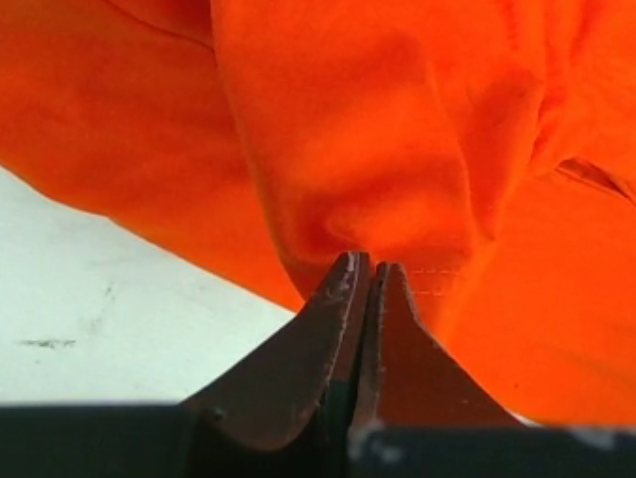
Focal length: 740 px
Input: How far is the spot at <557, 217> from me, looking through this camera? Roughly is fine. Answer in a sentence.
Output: The camera is 31 centimetres from the spot at <557, 217>.
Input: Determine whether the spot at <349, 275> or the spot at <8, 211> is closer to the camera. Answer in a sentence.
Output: The spot at <349, 275> is nearer.
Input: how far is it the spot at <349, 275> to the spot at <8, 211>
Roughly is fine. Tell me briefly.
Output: Roughly 15 centimetres in a straight line.
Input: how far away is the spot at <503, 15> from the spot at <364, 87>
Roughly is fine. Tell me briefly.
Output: Roughly 7 centimetres in a straight line.
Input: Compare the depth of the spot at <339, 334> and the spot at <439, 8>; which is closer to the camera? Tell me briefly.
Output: The spot at <339, 334>.
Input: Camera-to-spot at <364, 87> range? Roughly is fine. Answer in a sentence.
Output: The spot at <364, 87> sits about 19 centimetres away.
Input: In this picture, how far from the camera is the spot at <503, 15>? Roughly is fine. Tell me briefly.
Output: 23 centimetres.
